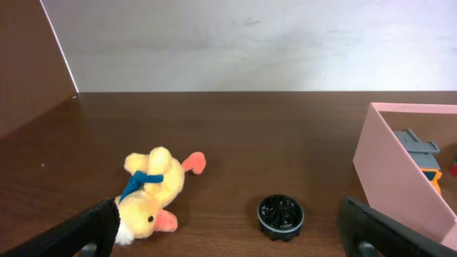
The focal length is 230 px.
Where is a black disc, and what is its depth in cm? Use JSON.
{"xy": [280, 215], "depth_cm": 26.2}
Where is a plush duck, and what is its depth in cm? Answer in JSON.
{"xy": [153, 193], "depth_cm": 26.8}
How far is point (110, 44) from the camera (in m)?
0.60
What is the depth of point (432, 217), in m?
0.18
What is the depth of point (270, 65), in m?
0.58
